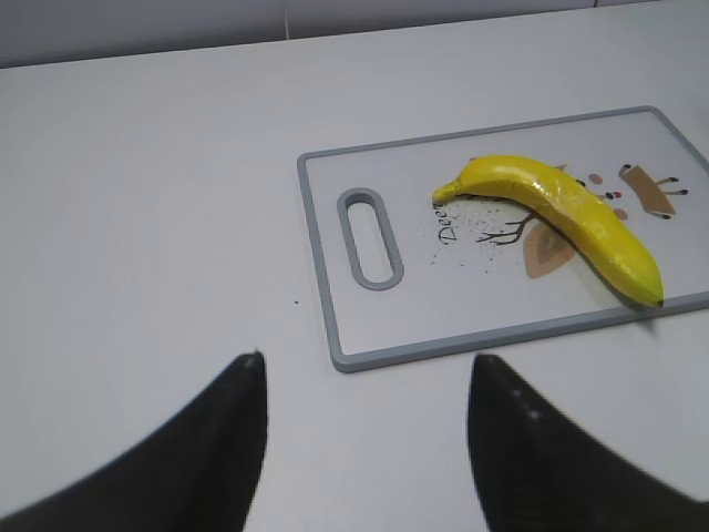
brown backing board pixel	Not in this picture
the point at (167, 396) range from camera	36.8 cm
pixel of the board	(334, 267)
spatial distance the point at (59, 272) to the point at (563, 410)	39.0 cm
